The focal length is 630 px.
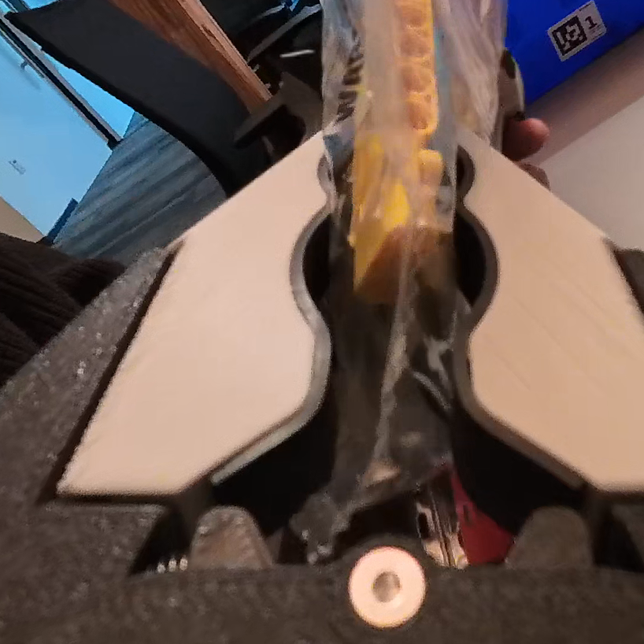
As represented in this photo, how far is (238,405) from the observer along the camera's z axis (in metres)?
0.077

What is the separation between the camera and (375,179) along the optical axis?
9.8 centimetres

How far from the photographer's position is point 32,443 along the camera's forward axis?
7.7cm

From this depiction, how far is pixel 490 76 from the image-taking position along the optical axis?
12.1cm

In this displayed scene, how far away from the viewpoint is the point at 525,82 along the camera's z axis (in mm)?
437

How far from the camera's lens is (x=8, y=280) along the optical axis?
407 mm

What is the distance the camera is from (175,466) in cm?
7.3

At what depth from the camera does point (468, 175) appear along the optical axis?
0.110 m

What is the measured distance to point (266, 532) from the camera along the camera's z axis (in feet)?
0.217
